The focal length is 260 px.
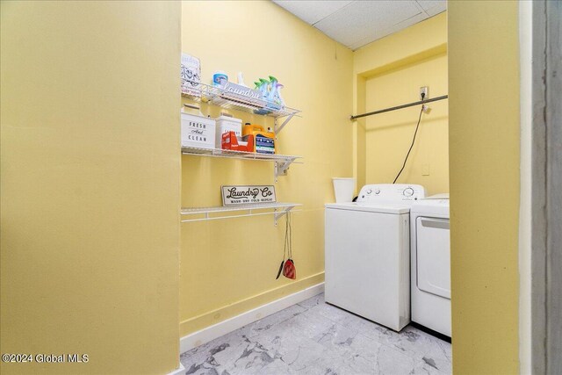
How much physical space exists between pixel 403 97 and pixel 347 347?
2221 millimetres

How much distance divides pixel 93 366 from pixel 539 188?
4.66 feet

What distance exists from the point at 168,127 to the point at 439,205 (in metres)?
1.65

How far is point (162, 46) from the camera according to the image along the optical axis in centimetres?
117

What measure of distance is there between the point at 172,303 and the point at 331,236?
1331 mm

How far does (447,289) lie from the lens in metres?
1.61

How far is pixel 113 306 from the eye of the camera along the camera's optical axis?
1.03 metres

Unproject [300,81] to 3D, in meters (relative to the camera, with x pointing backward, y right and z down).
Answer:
(-2.25, 0.17, -0.92)

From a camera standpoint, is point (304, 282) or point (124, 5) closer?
point (124, 5)

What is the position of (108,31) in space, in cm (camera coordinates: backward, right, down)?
(-102, -68, -61)

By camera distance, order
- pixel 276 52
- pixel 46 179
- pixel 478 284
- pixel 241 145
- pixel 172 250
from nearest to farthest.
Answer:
pixel 478 284, pixel 46 179, pixel 172 250, pixel 241 145, pixel 276 52

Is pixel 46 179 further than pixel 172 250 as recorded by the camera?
No

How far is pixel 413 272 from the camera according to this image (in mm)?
1808

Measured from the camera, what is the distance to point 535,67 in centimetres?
39

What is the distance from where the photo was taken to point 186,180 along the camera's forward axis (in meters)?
1.59

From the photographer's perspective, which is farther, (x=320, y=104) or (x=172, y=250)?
(x=320, y=104)

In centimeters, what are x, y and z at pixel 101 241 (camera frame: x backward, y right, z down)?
(-100, -69, 21)

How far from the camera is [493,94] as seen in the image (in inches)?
16.6

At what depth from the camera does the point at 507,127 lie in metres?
0.41

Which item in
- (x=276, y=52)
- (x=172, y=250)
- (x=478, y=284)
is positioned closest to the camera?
(x=478, y=284)

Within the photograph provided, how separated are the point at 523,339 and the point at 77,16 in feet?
4.98

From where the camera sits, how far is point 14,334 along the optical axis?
86 cm

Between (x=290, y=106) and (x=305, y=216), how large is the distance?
37.3 inches
